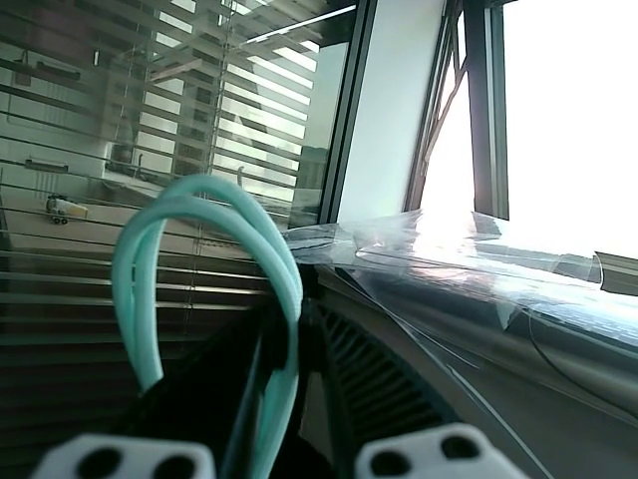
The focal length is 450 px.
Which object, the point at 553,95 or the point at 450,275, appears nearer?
the point at 450,275

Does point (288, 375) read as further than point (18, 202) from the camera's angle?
No

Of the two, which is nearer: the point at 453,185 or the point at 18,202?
the point at 18,202

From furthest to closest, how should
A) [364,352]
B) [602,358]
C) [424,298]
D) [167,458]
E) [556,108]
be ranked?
[556,108], [424,298], [602,358], [364,352], [167,458]

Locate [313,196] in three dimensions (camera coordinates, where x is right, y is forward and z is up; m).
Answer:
(-0.025, 0.668, 0.065)

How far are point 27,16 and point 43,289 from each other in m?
0.274

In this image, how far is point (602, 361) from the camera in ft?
1.085

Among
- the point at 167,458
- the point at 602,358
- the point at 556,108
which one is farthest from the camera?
the point at 556,108

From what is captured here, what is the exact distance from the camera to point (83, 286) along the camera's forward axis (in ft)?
1.609

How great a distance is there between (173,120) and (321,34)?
25.8 centimetres

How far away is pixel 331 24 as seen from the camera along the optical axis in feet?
2.170

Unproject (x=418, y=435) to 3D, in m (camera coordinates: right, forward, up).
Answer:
(0.016, 0.081, -0.035)

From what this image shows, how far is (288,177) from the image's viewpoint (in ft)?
2.107

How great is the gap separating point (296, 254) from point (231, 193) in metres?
0.348

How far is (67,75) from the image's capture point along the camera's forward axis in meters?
0.468

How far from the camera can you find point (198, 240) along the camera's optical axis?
56.7 cm

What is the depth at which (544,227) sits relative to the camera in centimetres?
80.0

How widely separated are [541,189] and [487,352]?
51.9 cm

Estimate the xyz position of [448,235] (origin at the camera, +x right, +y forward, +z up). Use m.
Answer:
(0.150, 0.573, 0.006)

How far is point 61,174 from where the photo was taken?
1.547 feet

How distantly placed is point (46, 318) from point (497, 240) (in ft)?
1.676

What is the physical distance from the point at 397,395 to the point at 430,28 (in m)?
0.782

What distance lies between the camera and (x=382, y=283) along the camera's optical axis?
46.5 cm
